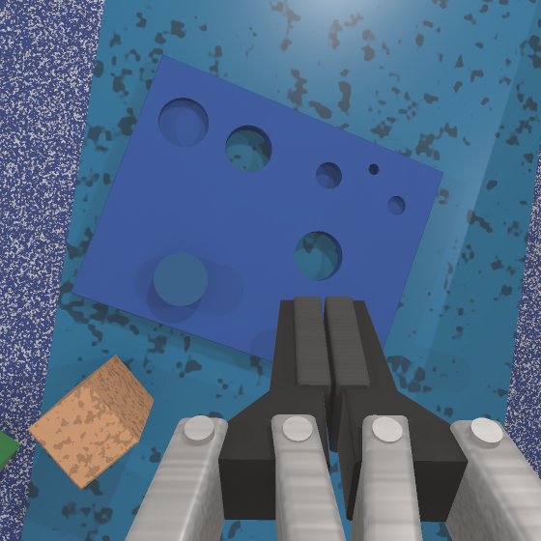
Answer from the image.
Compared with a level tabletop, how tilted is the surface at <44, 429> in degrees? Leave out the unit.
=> 0
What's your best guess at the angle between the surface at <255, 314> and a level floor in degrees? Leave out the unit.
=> 0
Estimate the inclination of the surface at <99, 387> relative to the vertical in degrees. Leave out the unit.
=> 0
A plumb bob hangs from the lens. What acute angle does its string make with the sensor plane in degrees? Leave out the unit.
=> 82
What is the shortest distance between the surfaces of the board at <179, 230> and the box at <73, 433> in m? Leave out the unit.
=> 0.023
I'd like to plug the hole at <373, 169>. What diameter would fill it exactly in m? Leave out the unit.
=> 0.006
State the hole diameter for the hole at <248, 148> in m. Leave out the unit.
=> 0.024
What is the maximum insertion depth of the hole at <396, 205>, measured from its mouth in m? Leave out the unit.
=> 0.003
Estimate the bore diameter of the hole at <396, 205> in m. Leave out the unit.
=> 0.010
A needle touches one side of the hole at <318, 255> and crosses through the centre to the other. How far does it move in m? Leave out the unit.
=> 0.026
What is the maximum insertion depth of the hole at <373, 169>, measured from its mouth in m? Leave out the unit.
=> 0.007
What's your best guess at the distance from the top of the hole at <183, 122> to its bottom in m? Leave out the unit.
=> 0.004
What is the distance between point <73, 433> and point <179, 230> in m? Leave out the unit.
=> 0.105
